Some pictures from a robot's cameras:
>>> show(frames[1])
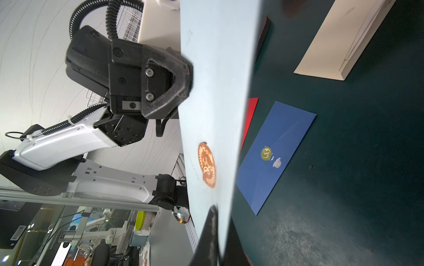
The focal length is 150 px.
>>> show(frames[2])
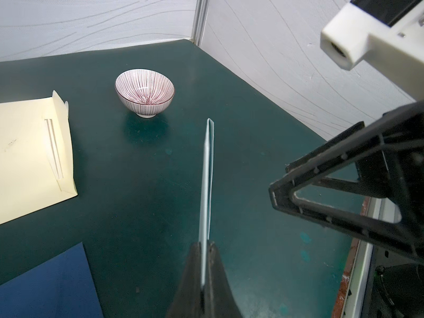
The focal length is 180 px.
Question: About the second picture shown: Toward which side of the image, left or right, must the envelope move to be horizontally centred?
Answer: right

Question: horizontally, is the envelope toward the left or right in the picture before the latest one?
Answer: right

